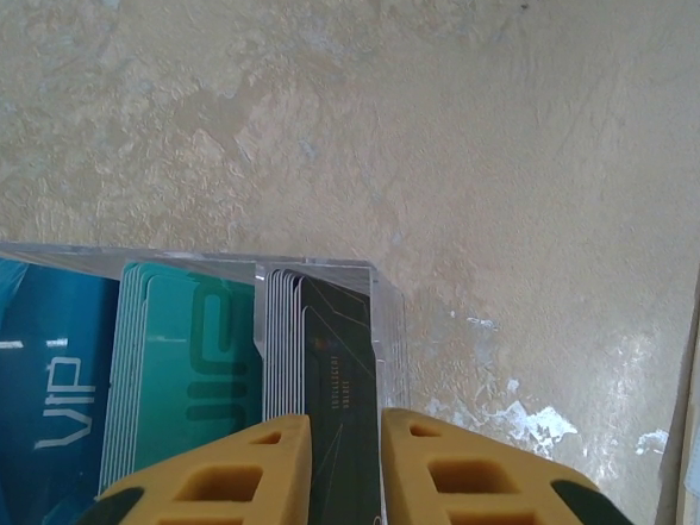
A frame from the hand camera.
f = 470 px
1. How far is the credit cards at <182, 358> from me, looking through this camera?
Around 0.12 metres.
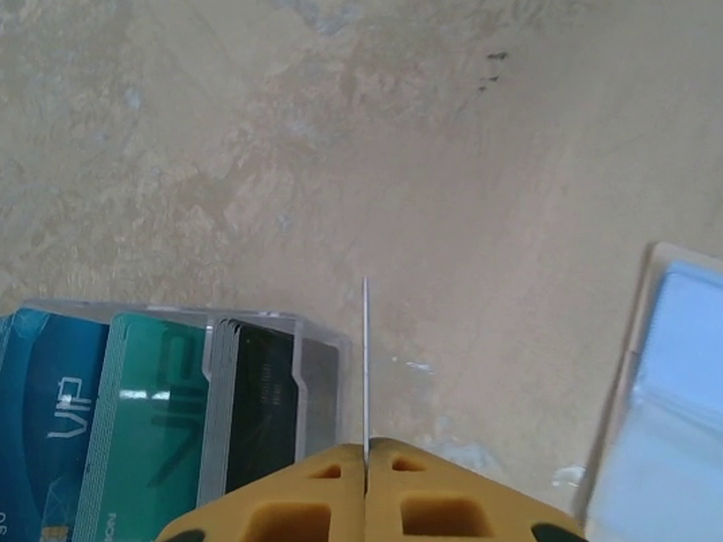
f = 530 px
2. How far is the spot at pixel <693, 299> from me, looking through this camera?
Around 0.24 metres.
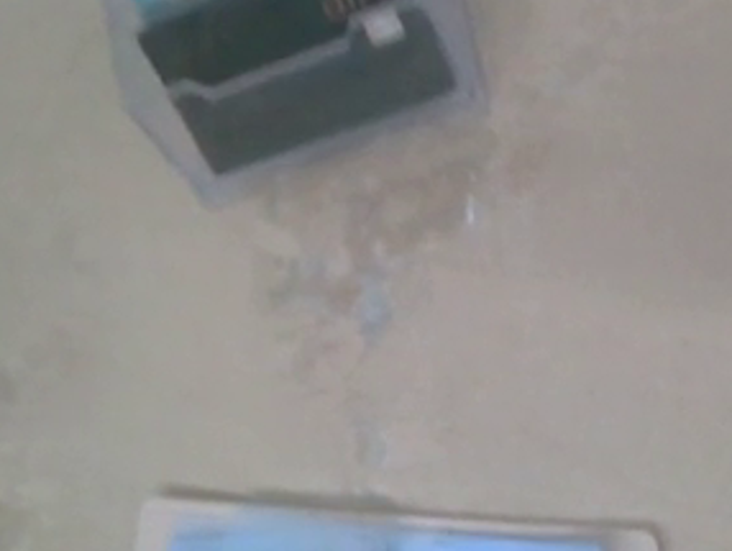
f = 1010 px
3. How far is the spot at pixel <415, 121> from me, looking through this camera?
Around 0.33 metres.
